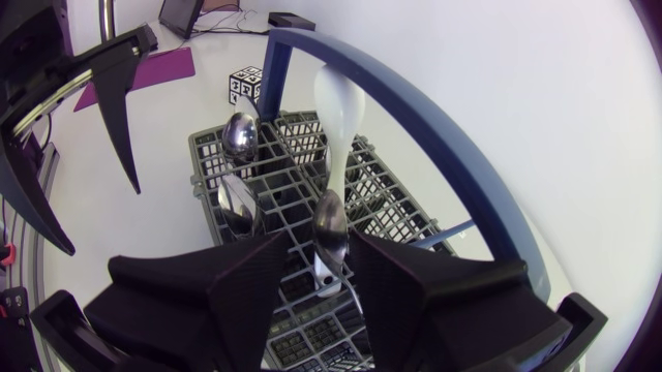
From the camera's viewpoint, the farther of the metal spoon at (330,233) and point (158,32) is point (158,32).
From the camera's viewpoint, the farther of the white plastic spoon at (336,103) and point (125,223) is point (125,223).
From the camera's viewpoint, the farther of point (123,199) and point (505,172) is point (505,172).
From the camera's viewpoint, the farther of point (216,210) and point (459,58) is point (459,58).
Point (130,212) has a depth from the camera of 0.225m.
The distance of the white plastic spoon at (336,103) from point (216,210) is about 0.109m.
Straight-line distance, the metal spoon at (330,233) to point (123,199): 0.288m.
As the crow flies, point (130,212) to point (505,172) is 0.737m.
